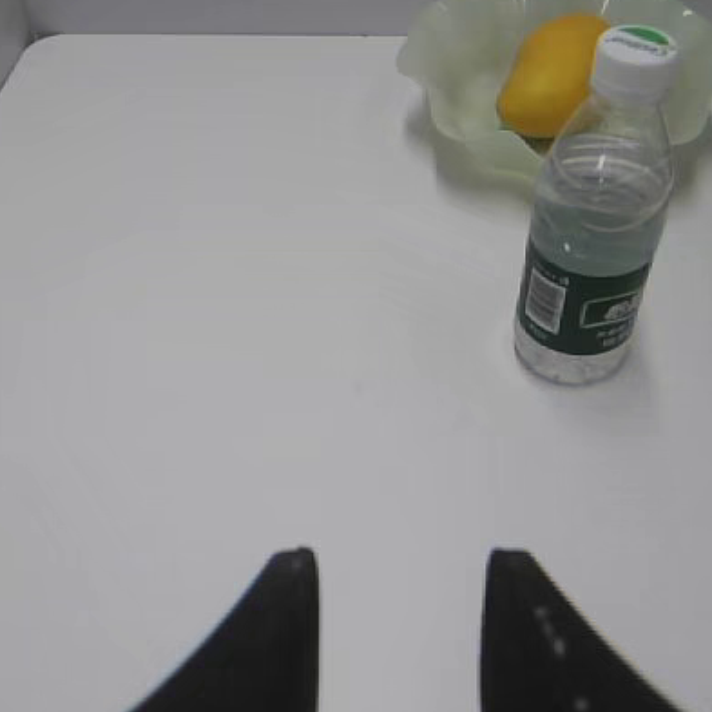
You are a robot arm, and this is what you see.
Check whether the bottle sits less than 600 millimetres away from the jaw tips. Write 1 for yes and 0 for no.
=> 1
